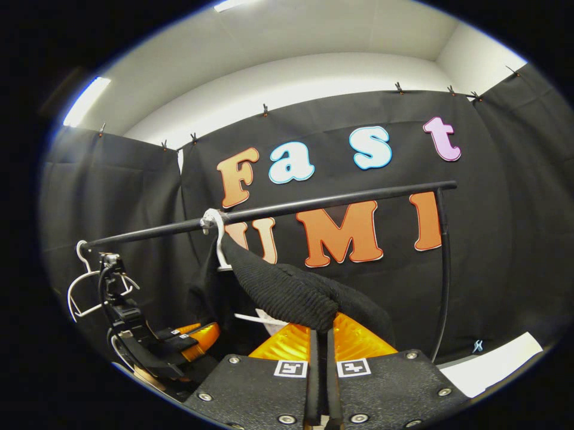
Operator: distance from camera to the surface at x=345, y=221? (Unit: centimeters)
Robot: 85.0 centimeters
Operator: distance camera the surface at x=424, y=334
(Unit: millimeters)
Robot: 708 millimeters
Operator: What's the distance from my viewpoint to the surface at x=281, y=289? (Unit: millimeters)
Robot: 126 millimeters
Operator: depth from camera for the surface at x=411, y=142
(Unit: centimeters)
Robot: 73.9 centimeters
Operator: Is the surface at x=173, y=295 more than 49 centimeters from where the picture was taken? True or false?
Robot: true
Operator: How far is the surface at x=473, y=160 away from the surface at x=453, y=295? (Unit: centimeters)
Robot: 86.6 centimeters
